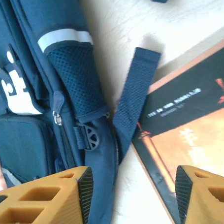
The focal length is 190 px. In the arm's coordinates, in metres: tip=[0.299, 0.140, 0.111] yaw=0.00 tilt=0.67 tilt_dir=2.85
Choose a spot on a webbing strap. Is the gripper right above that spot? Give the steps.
Webbing strap: at (137, 86)
Where the gripper would land: (197, 123)
Error right in the image ≈ -0.055 m
Error up in the image ≈ 0.025 m
Image right, in the arm's axes = (cos(yaw), sin(yaw)) = (cos(0.00), sin(0.00)) = (1.000, 0.000)
Image up, in the arm's axes = (-sin(yaw), cos(yaw)) = (0.000, 1.000)
Move = error right · image right + error up · image up = -0.055 · (1.000, 0.000) + 0.025 · (0.000, 1.000) = (-0.055, 0.025) m
Target = tip + move = (0.299, 0.140) + (-0.055, 0.025) = (0.244, 0.165) m
Length of the move = √((-0.055)² + 0.025²) = 0.060 m
Lined up (within 0.02 m)? 0.060 ≥ 0.02, so no
